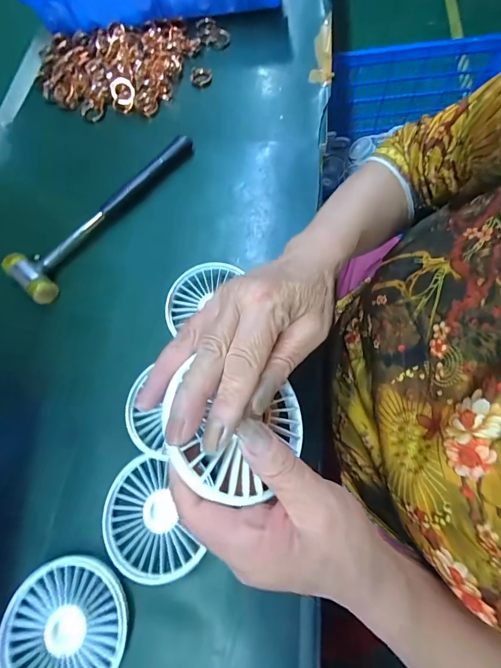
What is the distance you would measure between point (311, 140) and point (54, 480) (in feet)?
1.42

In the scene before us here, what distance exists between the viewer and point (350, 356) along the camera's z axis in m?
0.35

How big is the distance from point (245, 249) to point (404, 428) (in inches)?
8.93

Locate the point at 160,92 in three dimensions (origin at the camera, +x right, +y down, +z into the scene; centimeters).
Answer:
(-11.4, -31.3, 41.6)

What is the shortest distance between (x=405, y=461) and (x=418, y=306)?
10.4cm

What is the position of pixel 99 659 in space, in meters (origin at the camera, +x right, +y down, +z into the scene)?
(-0.107, 0.229, 0.285)

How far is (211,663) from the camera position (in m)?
0.28

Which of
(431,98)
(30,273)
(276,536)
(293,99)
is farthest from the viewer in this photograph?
(431,98)

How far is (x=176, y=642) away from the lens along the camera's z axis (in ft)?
0.95

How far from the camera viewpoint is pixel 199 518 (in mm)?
180

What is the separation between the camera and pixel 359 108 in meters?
1.01

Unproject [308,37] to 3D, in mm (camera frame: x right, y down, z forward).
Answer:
(81, -417, 433)

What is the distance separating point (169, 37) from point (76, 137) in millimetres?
192

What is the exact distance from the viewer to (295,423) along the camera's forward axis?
22.7cm

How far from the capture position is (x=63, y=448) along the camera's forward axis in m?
0.33

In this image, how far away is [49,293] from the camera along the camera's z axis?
0.36 m

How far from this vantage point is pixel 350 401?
350mm

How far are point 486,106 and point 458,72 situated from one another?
1055 millimetres

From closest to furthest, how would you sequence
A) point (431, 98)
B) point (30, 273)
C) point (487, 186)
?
1. point (487, 186)
2. point (30, 273)
3. point (431, 98)

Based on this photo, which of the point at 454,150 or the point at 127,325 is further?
the point at 127,325

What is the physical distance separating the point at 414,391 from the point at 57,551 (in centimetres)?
29.6

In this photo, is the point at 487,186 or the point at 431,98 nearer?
the point at 487,186
